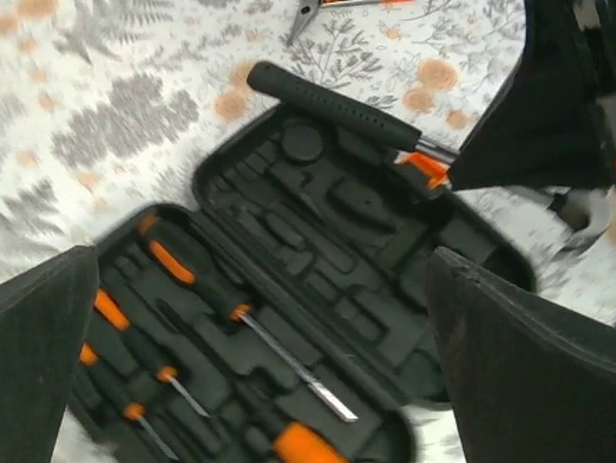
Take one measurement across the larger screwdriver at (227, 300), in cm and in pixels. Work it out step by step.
Real size ≈ 19.6 cm
Edge pixels: (145, 218), (347, 420)
Size in the image = √((347 - 145)² + (420 - 218)²) = 286 px
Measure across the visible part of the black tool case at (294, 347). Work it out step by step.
Real size ≈ 23.6 cm
Edge pixels: (117, 229), (409, 424)
Size in the image = √((409 - 117)² + (424 - 229)²) = 351 px
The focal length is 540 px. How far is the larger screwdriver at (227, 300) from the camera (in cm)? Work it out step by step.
Depth = focal length × real size / size in the image = 540 × 19.6 / 286 = 37.0 cm
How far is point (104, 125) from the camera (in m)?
0.47
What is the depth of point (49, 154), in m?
0.46
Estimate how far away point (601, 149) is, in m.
0.23
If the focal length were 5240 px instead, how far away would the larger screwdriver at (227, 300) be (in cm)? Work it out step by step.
Depth = focal length × real size / size in the image = 5240 × 19.6 / 286 = 359.1 cm
